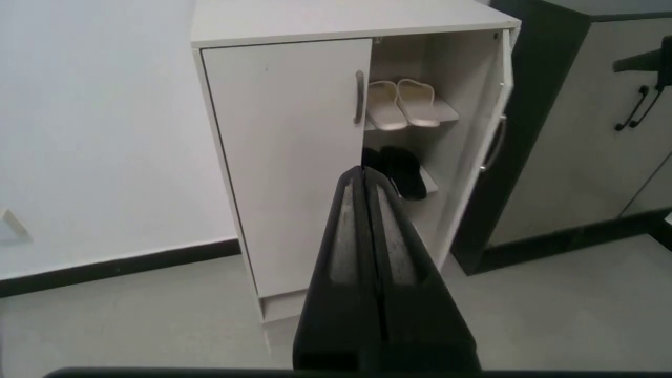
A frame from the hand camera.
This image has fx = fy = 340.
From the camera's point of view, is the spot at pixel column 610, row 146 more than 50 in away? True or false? False.
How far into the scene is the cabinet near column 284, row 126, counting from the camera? 20.7 in.
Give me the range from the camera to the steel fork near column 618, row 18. No steel fork in view, so I can't say.
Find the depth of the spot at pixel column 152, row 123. 29.4 in.
